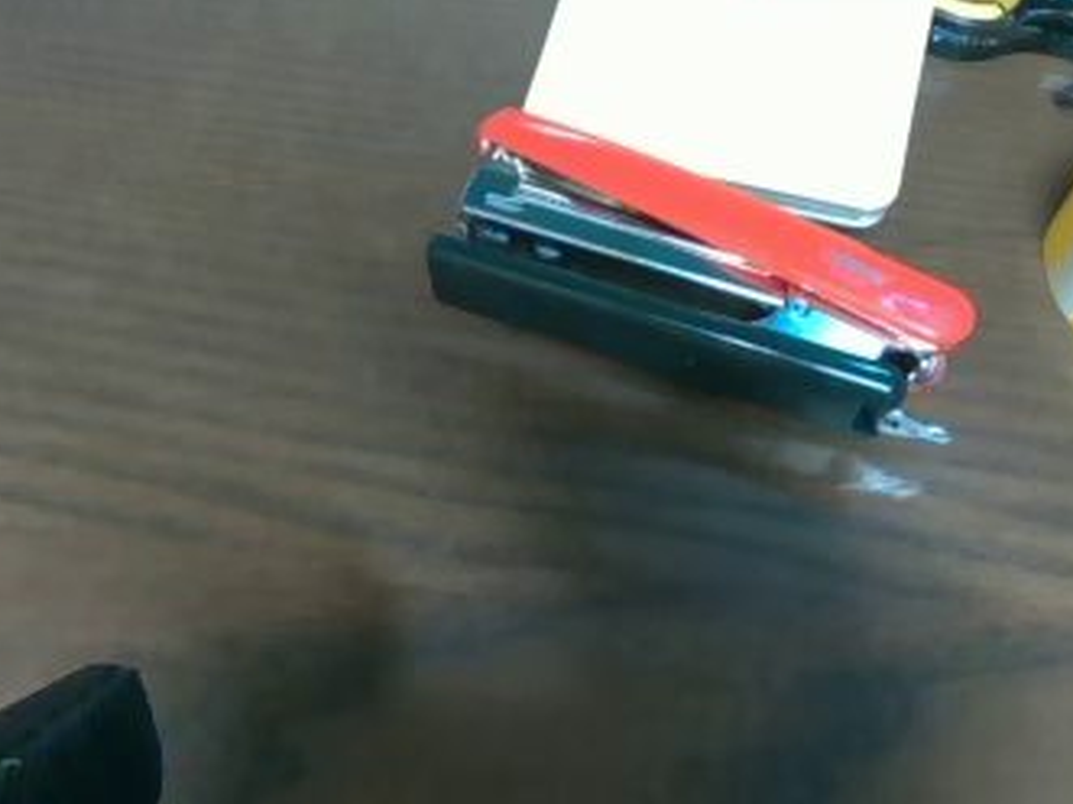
Operator: From this photo, how wide is the stapler at [611, 254]? Measure in centimeters. Round it.
Robot: 4 cm
Operator: how long is the thing, the stapler at [611, 254]
Measure in centimeters. Round it.
Robot: 9 cm
